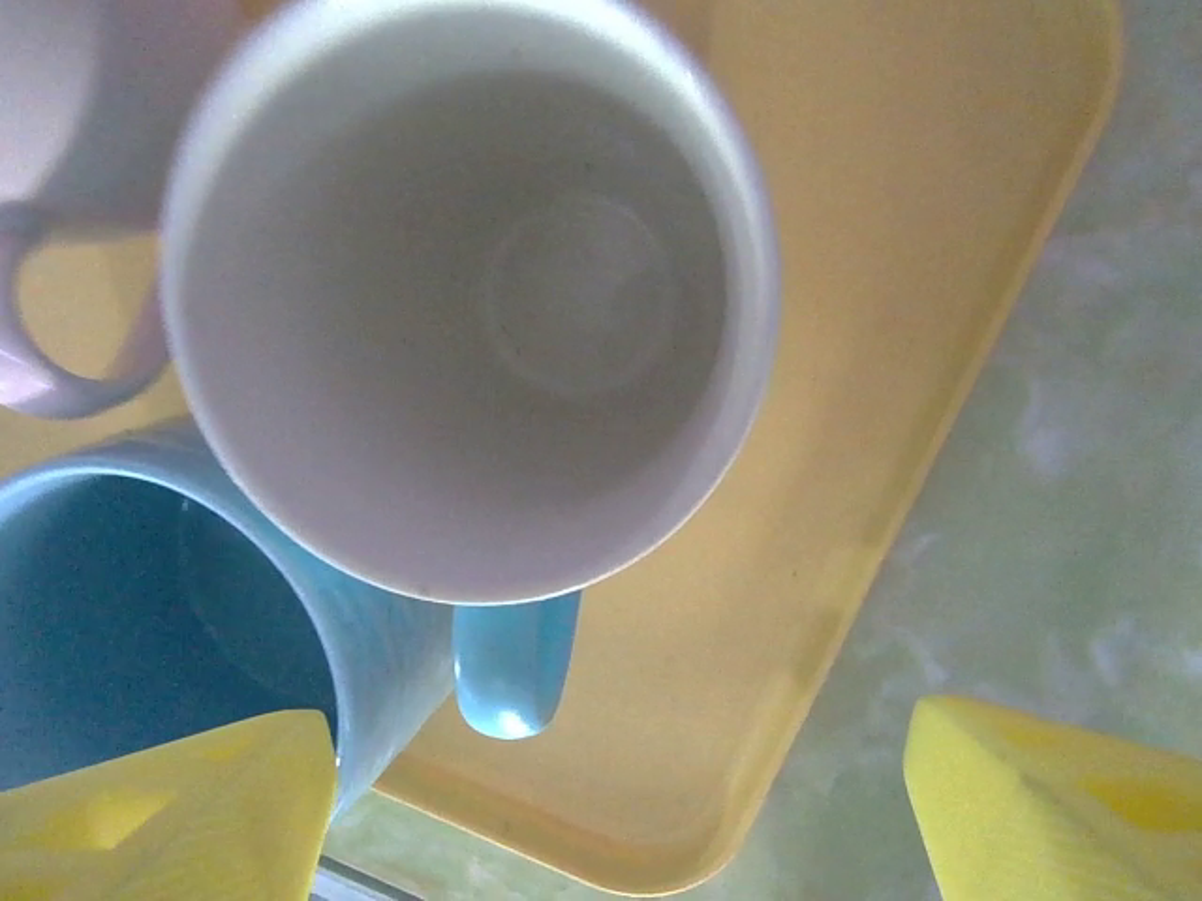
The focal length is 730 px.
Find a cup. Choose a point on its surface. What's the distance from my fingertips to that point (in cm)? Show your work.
Where the fingertips would meet: at (620, 738), depth ≈ 9.3 cm
Cup: at (470, 267), depth ≈ 18.2 cm
Forward = object depth − fingertip depth = 18.2 − 9.3 = 8.9 cm
Right of the fingertips ≈ -3.6 cm
Down from the fingertips ≈ -8.2 cm
Distance = √(forward² + right² + down²) = √(8.9² + (-3.6)² + (-8.2)²) = 12.6 cm
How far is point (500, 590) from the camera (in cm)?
10.2
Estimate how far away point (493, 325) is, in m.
0.196
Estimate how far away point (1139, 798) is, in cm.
7.0
